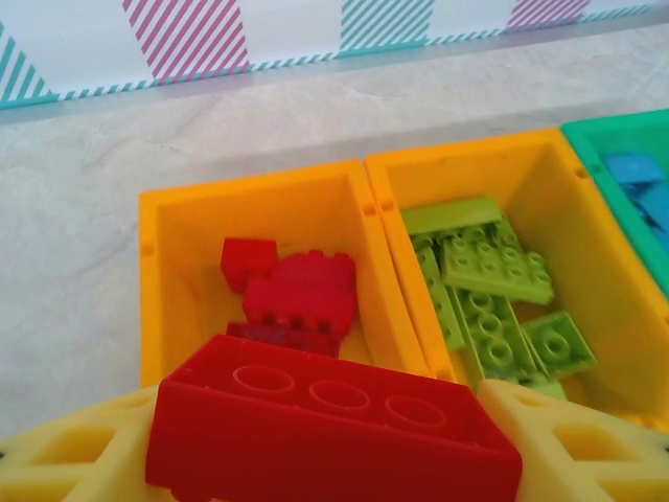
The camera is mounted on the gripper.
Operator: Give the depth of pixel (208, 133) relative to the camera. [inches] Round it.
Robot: 13
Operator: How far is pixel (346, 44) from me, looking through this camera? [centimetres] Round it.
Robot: 39
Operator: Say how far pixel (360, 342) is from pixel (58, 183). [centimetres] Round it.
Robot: 25
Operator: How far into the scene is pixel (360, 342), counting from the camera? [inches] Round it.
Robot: 10
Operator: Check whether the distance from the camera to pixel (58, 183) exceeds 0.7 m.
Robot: no
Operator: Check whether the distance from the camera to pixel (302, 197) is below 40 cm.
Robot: yes
